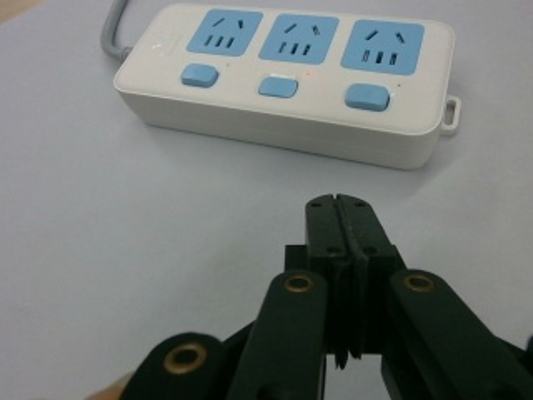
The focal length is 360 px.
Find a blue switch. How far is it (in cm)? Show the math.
Location: (368, 97)
Endpoints: (345, 94), (388, 100)
Apparent size = sqrt((388 - 345)^2 + (100 - 94)^2) = 43 px
True size: about 1.9 cm
Distance from the camera = focal length * true size / apparent size = 360 * 1.9 / 43 = 15.9 cm
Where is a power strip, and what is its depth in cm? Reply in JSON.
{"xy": [290, 77], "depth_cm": 17.2}
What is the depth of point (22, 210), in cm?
19.6
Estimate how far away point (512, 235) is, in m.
0.15
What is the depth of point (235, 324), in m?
0.15
